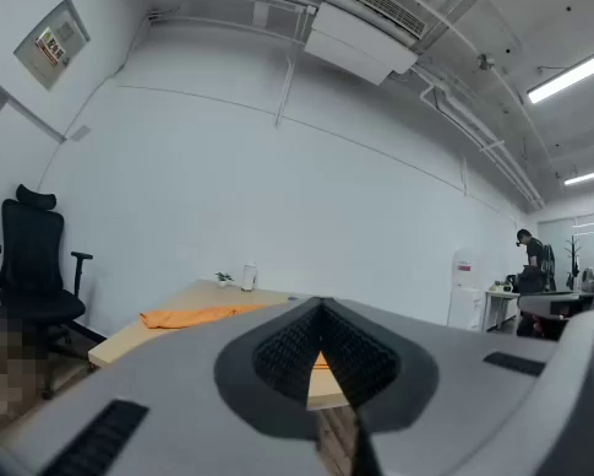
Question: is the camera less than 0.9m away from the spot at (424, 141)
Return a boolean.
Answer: false

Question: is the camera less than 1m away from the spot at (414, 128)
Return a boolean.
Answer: false

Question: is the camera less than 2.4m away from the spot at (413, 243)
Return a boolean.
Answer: true

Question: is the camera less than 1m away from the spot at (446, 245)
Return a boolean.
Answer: false

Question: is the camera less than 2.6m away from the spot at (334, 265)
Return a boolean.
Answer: true

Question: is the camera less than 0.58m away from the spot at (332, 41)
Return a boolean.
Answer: false

